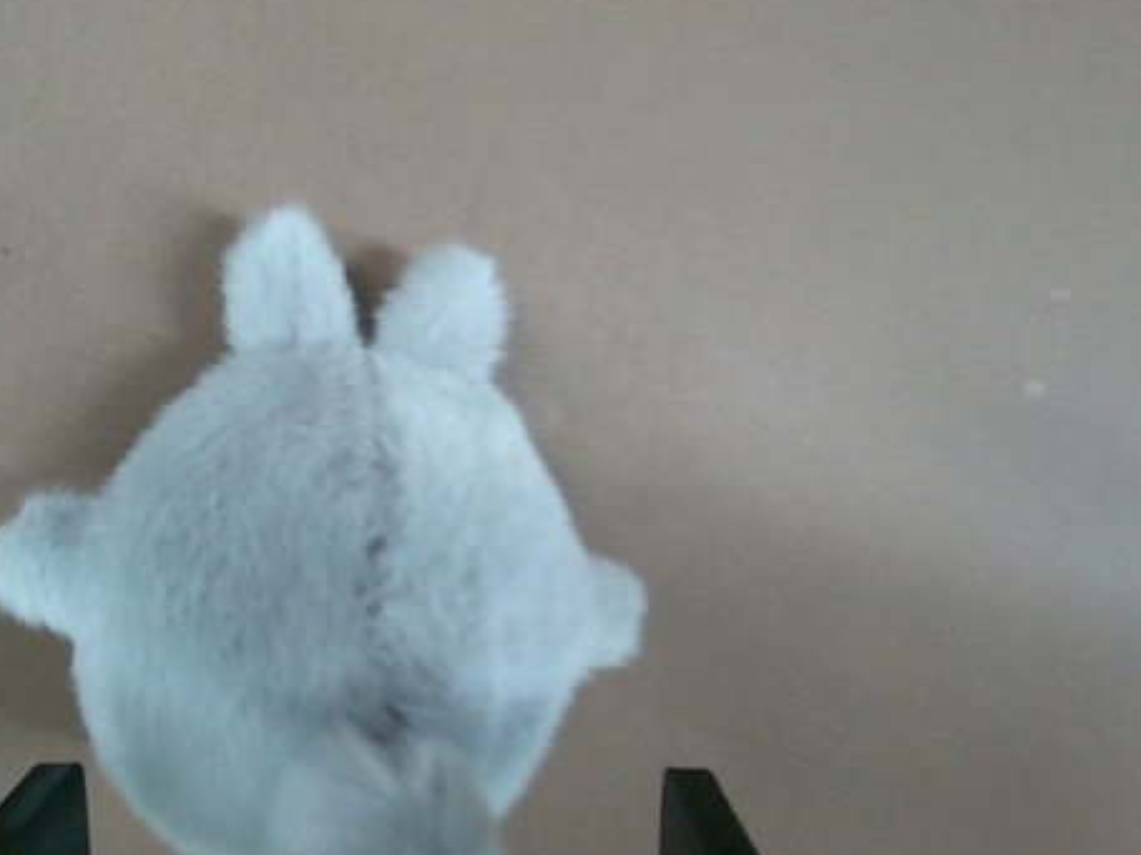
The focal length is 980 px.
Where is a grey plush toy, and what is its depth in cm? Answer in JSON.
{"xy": [338, 597], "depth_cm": 14.8}
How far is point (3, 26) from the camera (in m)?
0.172
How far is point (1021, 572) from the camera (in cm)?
26.4
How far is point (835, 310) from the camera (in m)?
0.232
